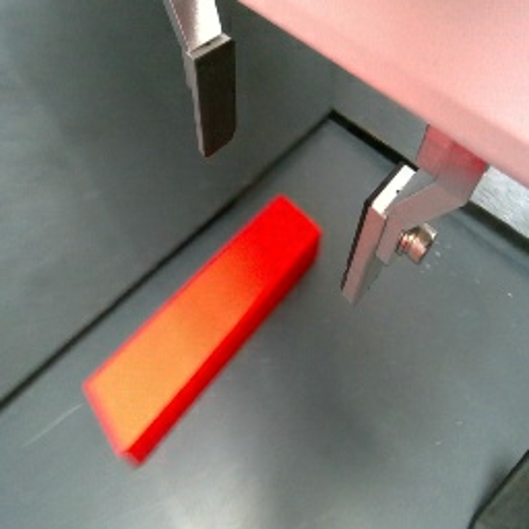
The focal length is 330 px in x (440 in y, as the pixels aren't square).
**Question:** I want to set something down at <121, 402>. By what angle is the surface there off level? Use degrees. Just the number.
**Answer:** 2

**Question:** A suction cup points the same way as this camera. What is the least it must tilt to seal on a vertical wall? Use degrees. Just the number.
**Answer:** 53

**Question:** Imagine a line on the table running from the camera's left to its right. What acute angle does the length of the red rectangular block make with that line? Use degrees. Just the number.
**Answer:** 44

